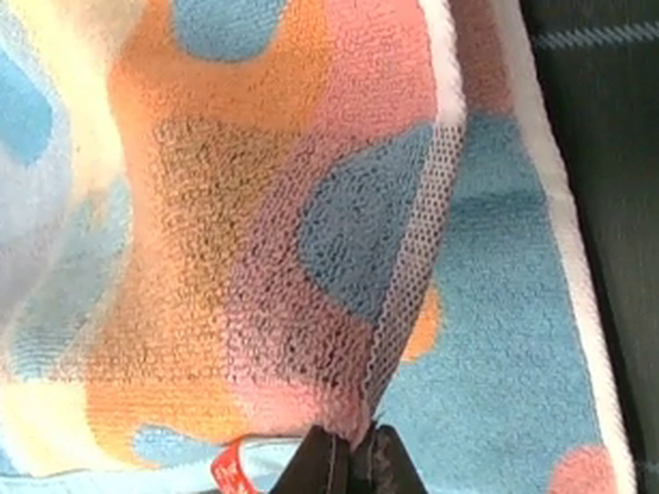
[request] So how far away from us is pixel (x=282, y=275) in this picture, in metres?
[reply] 0.170
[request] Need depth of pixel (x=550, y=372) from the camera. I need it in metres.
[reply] 0.209
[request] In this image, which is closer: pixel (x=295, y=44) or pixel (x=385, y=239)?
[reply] pixel (x=385, y=239)
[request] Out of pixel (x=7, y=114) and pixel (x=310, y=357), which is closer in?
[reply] pixel (x=310, y=357)
